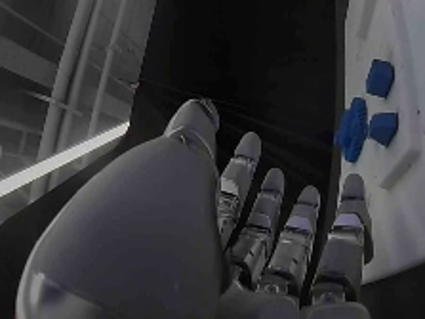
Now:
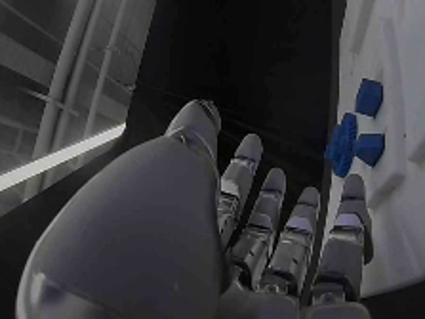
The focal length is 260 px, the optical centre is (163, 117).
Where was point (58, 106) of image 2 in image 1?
[61, 106]
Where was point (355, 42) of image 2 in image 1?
[361, 27]
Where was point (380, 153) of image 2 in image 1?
[393, 132]
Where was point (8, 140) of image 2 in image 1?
[12, 143]
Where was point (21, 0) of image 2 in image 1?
[22, 3]
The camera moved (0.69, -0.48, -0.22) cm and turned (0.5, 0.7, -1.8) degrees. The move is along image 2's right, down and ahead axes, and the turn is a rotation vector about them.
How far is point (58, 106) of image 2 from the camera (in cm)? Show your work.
In image 1: (61, 106)
Lens distortion: too large to triangulate
Estimated depth ≈ 222.5 cm
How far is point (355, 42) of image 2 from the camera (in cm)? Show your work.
In image 1: (361, 27)
Lens distortion: too large to triangulate
Estimated depth ≈ 23.8 cm
